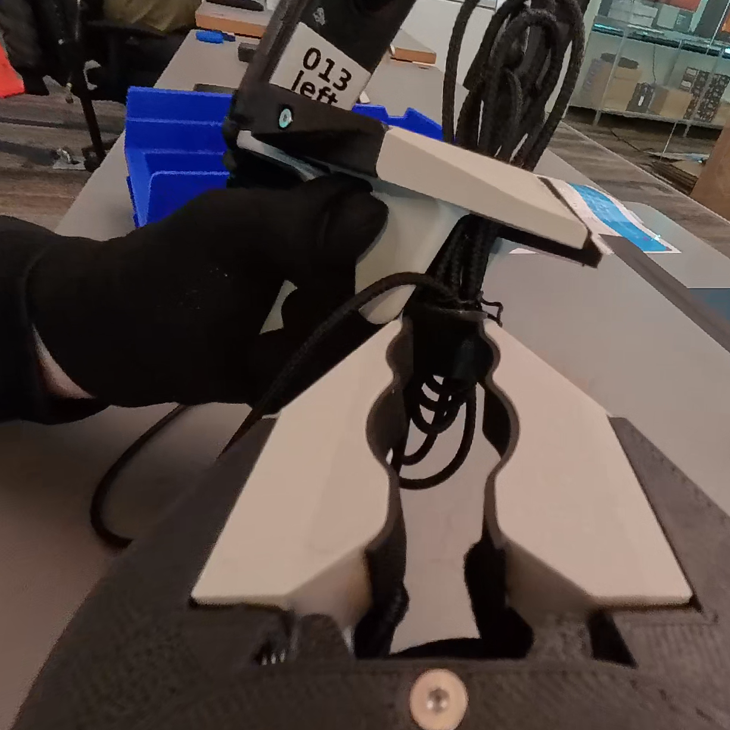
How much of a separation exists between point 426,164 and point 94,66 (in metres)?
2.108

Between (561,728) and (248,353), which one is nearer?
(561,728)

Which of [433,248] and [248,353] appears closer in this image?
[433,248]

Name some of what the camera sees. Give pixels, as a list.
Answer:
- blue bin (176,162)

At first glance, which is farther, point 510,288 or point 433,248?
point 510,288

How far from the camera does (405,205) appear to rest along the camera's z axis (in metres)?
0.151

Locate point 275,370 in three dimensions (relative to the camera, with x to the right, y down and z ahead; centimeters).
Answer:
(-3.4, 0.2, 20.2)

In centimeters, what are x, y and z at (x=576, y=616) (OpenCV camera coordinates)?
(2.8, 3.3, 5.9)

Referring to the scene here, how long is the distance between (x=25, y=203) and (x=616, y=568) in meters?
2.454

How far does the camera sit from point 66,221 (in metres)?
0.481

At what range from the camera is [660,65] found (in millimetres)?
4410

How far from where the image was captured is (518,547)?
66 millimetres

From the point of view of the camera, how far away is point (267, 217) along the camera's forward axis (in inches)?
6.66

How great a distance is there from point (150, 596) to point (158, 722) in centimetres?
1.9

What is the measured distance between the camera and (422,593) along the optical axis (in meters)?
0.222

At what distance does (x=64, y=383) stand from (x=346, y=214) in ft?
0.546

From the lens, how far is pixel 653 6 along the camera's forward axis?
4.050 metres

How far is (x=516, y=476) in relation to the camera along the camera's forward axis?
0.078 meters
